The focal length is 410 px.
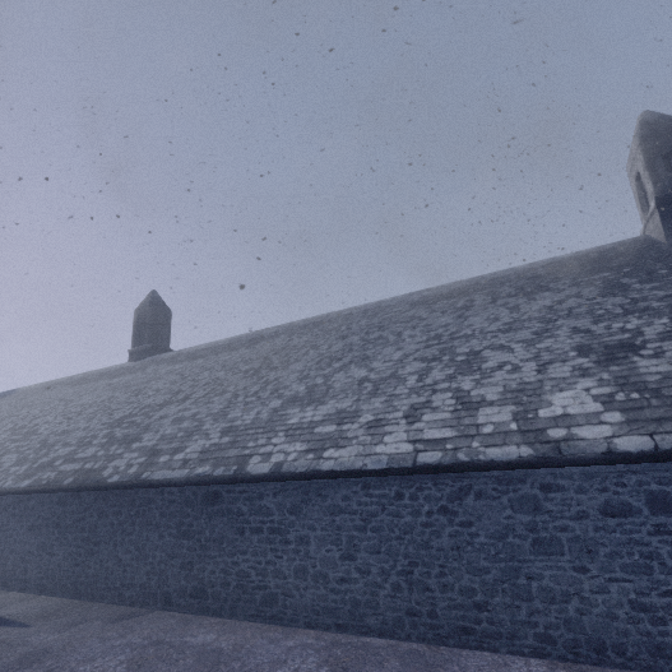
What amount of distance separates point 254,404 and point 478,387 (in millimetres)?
6240

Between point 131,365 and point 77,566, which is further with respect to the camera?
point 131,365

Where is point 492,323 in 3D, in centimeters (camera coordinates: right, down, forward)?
(416, -30, 1092)

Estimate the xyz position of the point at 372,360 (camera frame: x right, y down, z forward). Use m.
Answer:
(1.03, 0.73, 11.49)

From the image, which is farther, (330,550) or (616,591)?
(330,550)

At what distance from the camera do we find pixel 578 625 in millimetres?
5747

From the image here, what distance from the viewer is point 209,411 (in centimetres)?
1235

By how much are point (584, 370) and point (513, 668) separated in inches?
205

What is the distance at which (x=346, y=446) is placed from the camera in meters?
8.40

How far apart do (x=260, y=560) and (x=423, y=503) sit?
3.73 meters

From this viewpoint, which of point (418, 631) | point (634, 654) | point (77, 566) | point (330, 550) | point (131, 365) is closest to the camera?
point (634, 654)

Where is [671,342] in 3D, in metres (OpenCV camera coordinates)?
(6.32, 0.15, 7.76)

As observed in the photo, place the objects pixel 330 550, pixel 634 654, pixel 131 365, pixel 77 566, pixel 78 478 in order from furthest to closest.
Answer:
pixel 131 365, pixel 78 478, pixel 77 566, pixel 330 550, pixel 634 654

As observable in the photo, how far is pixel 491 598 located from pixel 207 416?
28.8ft

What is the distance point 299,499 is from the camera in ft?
27.0

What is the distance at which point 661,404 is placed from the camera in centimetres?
651

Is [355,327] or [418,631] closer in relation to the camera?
[418,631]

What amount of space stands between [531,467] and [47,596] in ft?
42.2

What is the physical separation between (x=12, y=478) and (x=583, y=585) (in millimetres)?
16121

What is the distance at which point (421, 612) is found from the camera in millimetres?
6676

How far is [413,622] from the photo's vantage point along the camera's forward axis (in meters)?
6.68

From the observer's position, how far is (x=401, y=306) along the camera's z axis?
48.6 ft

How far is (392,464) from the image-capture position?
7396mm
